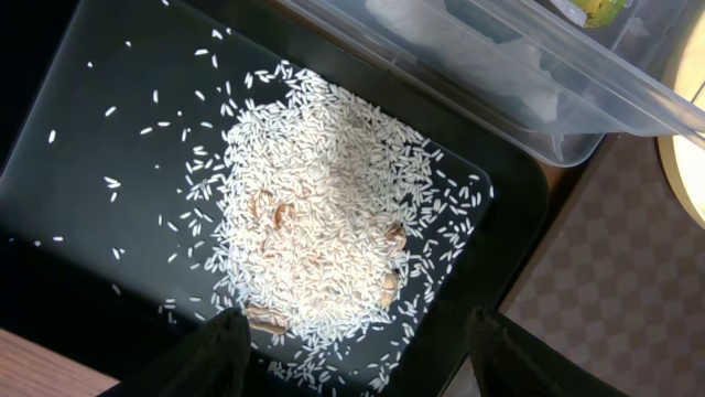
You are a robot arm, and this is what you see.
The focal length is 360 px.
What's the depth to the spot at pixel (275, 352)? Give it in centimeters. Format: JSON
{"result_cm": 21.1}
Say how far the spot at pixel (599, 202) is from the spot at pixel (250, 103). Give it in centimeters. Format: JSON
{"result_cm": 20.9}
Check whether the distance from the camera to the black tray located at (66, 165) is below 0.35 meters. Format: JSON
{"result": true}
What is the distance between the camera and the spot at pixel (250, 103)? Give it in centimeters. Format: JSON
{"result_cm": 19.4}
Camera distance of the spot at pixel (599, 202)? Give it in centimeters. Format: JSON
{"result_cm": 21.0}
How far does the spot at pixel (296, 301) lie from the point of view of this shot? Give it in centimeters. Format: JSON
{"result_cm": 20.5}
